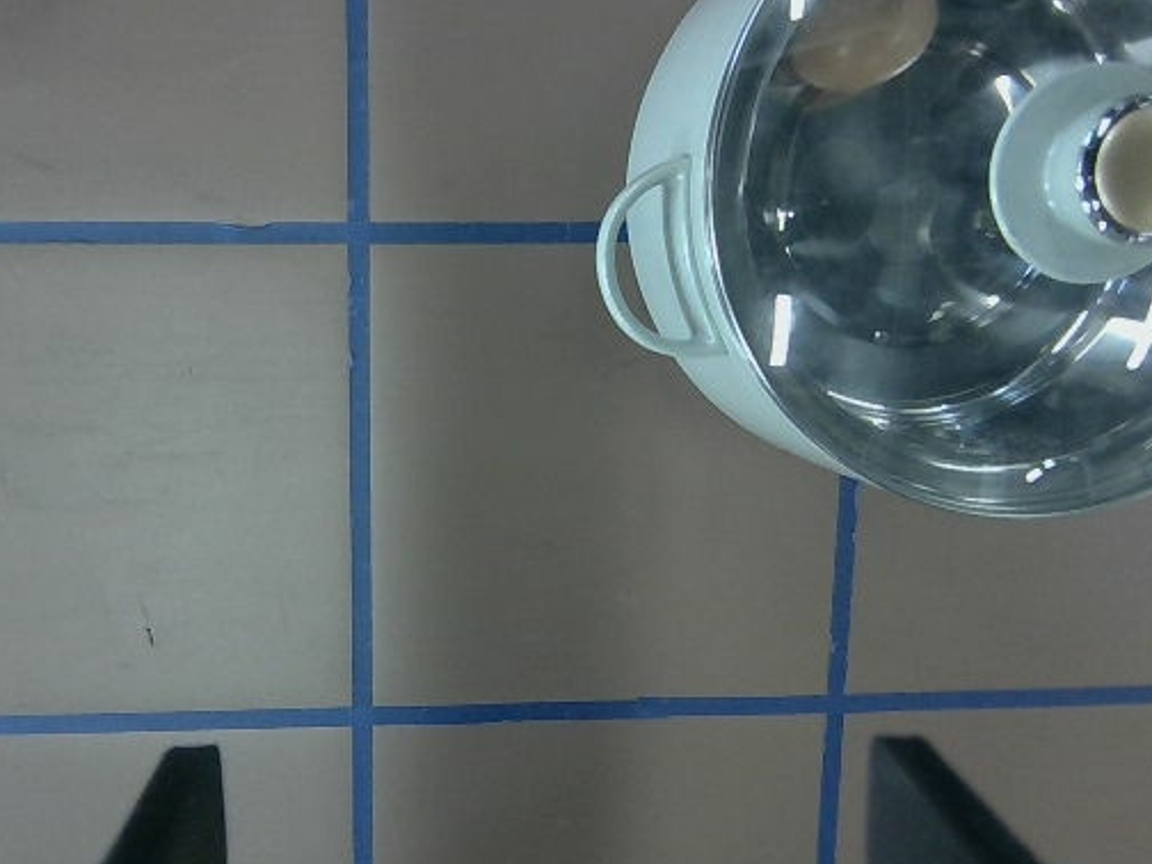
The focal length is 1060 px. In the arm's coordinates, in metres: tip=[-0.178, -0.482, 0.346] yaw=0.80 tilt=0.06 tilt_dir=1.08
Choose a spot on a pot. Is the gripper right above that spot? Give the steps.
Pot: at (897, 209)
Where the gripper would land: (445, 435)
Offset right in the picture ≈ 0.197 m
Offset up in the picture ≈ 0.100 m
Picture right, in the arm's axes = (cos(yaw), sin(yaw)) = (cos(0.80), sin(0.80)) = (0.697, 0.717)
Picture up, in the arm's axes = (-sin(yaw), cos(yaw)) = (-0.717, 0.697)
Move = offset right × picture right + offset up × picture up = 0.197 × (0.697, 0.717) + 0.100 × (-0.717, 0.697) = (0.066, 0.211) m
New position = tip + move = (-0.178, -0.482) + (0.066, 0.211) = (-0.112, -0.271) m
Distance to move = √(0.066² + 0.211²) = 0.221 m
Lined up (within 0.02 m)? 0.221 ≥ 0.02, so no
